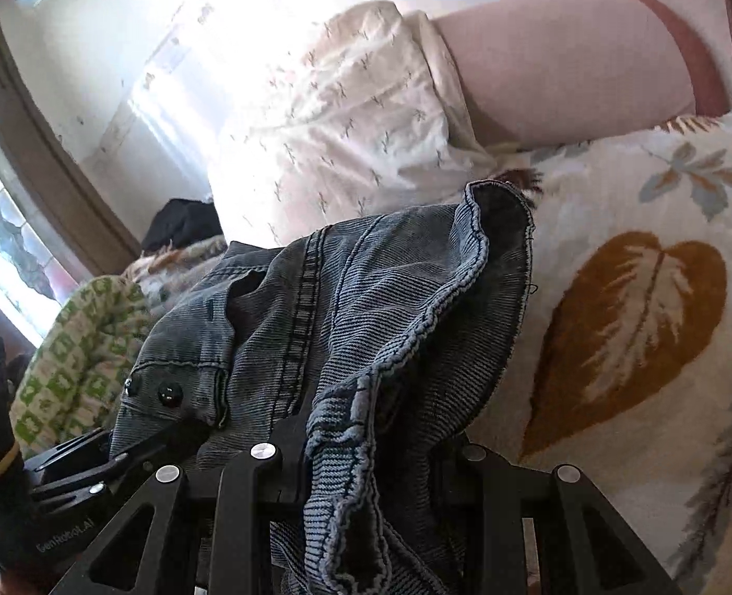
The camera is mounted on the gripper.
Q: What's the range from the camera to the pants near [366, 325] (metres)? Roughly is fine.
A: 0.11
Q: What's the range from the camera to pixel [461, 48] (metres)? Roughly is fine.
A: 0.30
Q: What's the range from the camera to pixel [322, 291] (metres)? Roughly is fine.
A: 0.15
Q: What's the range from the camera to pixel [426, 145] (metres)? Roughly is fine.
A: 0.28
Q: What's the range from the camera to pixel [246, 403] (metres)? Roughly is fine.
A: 0.13
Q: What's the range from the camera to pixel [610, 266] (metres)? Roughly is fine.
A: 0.16
